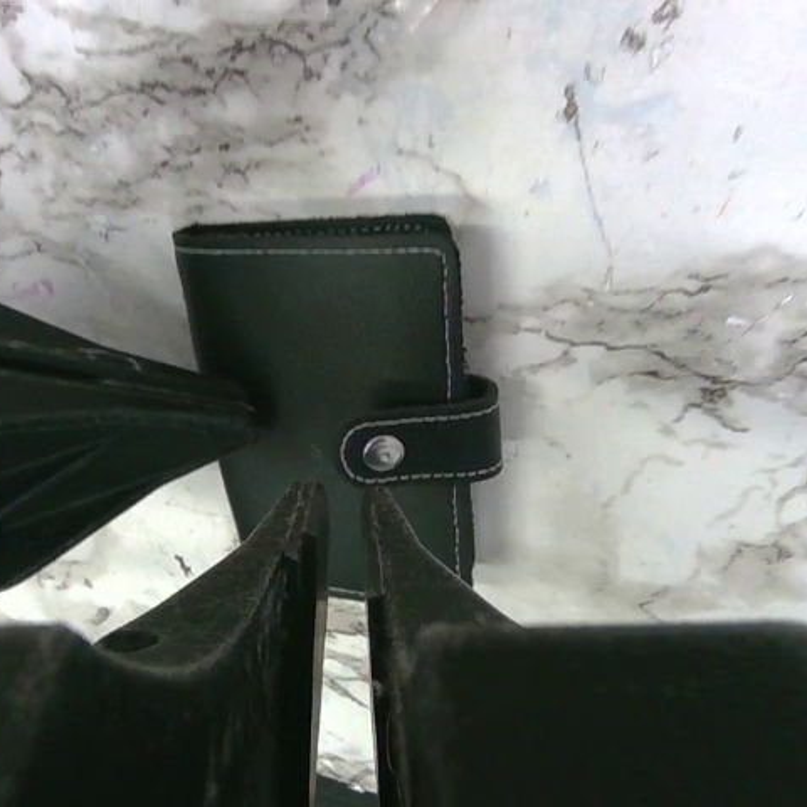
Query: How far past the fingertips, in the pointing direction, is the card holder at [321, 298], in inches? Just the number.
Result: 2.0
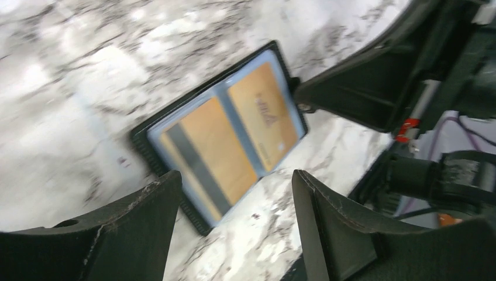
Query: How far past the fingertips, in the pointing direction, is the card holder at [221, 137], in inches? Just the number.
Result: 2.1
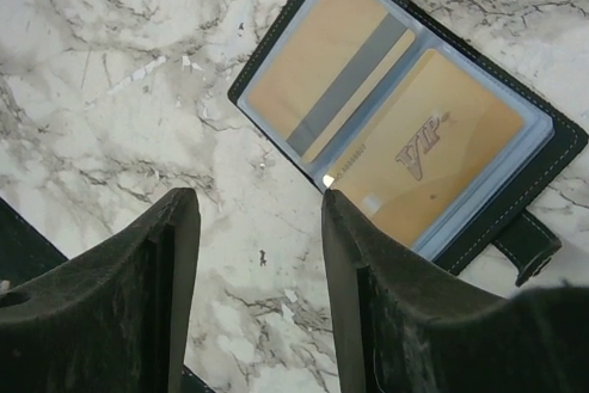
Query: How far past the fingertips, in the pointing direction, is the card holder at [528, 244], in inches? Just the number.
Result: 1.0
